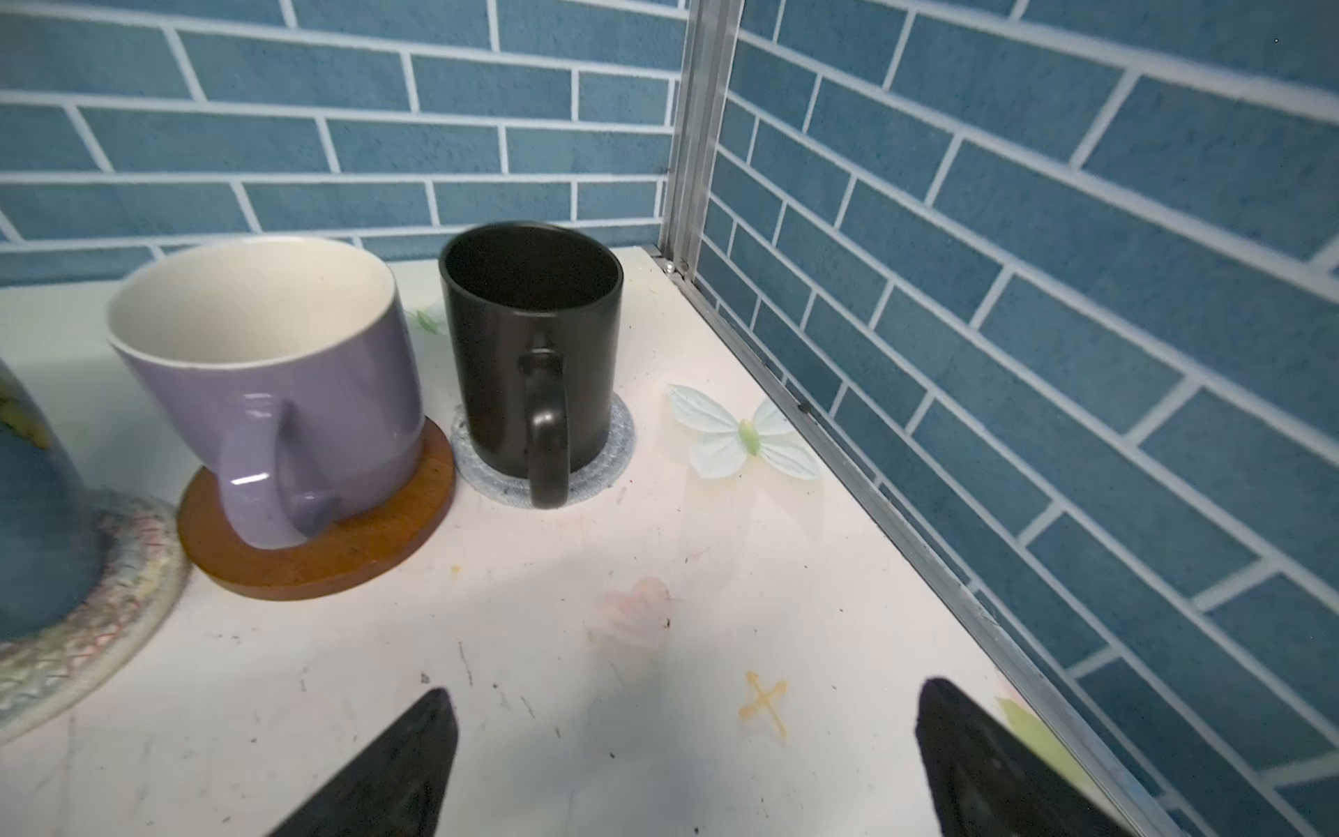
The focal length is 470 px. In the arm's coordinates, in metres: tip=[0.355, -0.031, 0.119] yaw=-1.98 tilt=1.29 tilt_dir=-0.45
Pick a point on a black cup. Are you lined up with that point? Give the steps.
Black cup: pixel (528, 347)
Spot straight below the gripper: (634, 823)
Offset right in the image ≈ -0.062 m
Offset up in the image ≈ 0.133 m
Image right, in the arm's axes = (cos(yaw), sin(yaw)) = (cos(-1.98), sin(-1.98)) = (-0.398, -0.917)
Image up, in the arm's axes = (-sin(yaw), cos(yaw)) = (0.917, -0.398)
Move = offset right × image right + offset up × image up = -0.062 × (-0.398, -0.917) + 0.133 × (0.917, -0.398) = (0.147, 0.004) m
Goal = tip + move = (0.355, -0.031) + (0.147, 0.004) = (0.502, -0.027) m
Distance to move = √(0.147² + 0.004²) = 0.147 m
Lined up (within 0.02 m)? 0.147 ≥ 0.02, so no
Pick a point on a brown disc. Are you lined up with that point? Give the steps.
Brown disc: pixel (348, 557)
Spot straight below the gripper: (634, 823)
Offset right in the image ≈ -0.133 m
Offset up in the image ≈ 0.080 m
Image right, in the arm's axes = (cos(yaw), sin(yaw)) = (cos(-1.98), sin(-1.98)) = (-0.398, -0.917)
Image up, in the arm's axes = (-sin(yaw), cos(yaw)) = (0.917, -0.398)
Move = offset right × image right + offset up × image up = -0.133 × (-0.398, -0.917) + 0.080 × (0.917, -0.398) = (0.126, 0.090) m
Goal = tip + move = (0.355, -0.031) + (0.126, 0.090) = (0.481, 0.059) m
Distance to move = √(0.126² + 0.090²) = 0.155 m
Lined up (within 0.02 m)? 0.155 ≥ 0.02, so no
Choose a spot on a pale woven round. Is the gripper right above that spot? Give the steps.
Pale woven round: pixel (615, 436)
Spot straight below the gripper: (634, 823)
Offset right in the image ≈ -0.025 m
Offset up in the image ≈ 0.176 m
Image right, in the arm's axes = (cos(yaw), sin(yaw)) = (cos(-1.98), sin(-1.98)) = (-0.398, -0.917)
Image up, in the arm's axes = (-sin(yaw), cos(yaw)) = (0.917, -0.398)
Move = offset right × image right + offset up × image up = -0.025 × (-0.398, -0.917) + 0.176 × (0.917, -0.398) = (0.171, -0.047) m
Goal = tip + move = (0.355, -0.031) + (0.171, -0.047) = (0.526, -0.078) m
Distance to move = √(0.171² + (-0.047)²) = 0.177 m
Lined up (within 0.02 m)? 0.177 ≥ 0.02, so no
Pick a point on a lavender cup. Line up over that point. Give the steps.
Lavender cup: pixel (291, 376)
Spot straight below the gripper: (634, 823)
Offset right in the image ≈ -0.132 m
Offset up in the image ≈ 0.092 m
Image right, in the arm's axes = (cos(yaw), sin(yaw)) = (cos(-1.98), sin(-1.98)) = (-0.398, -0.917)
Image up, in the arm's axes = (-sin(yaw), cos(yaw)) = (0.917, -0.398)
Move = offset right × image right + offset up × image up = -0.132 × (-0.398, -0.917) + 0.092 × (0.917, -0.398) = (0.137, 0.084) m
Goal = tip + move = (0.355, -0.031) + (0.137, 0.084) = (0.492, 0.053) m
Distance to move = √(0.137² + 0.084²) = 0.161 m
Lined up before moving (within 0.02 m)? 0.161 ≥ 0.02, so no
